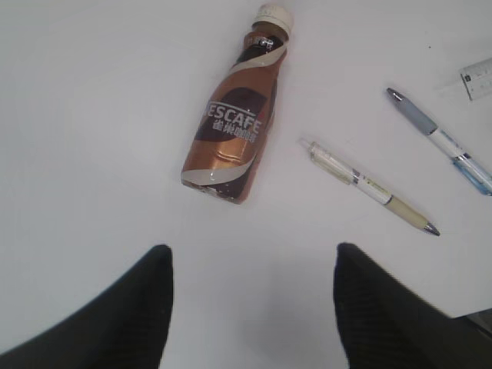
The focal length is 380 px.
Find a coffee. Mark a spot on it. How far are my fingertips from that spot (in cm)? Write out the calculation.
Where the fingertips would meet: at (253, 271), depth ≈ 12.0 cm
Coffee: at (234, 134), depth ≈ 29.1 cm
Ahead = object depth − fingertip depth = 29.1 − 12.0 = 17.1 cm
Right of the fingertips ≈ -1.1 cm
Down from the fingertips ≈ -6.0 cm
Total distance = √(ahead² + right² + down²) = √(17.1² + (-1.1)² + (-6.0)²) = 18.2 cm
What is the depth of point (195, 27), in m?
0.355
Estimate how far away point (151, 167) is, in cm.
34.8
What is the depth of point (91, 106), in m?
0.350
